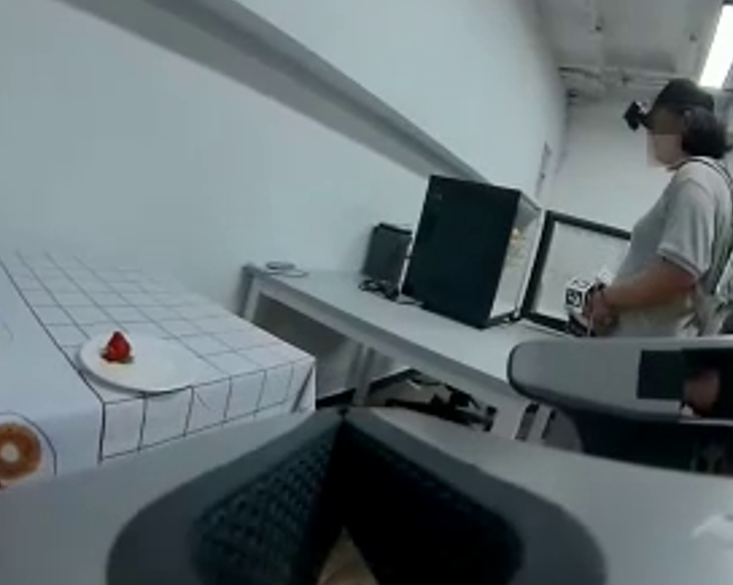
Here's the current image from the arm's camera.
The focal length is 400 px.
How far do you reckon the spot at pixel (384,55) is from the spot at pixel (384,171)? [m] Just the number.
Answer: 0.56
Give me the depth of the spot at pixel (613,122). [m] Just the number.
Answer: 3.80
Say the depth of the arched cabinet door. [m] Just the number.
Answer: Arched cabinet door not visible
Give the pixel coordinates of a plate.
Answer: (128,362)
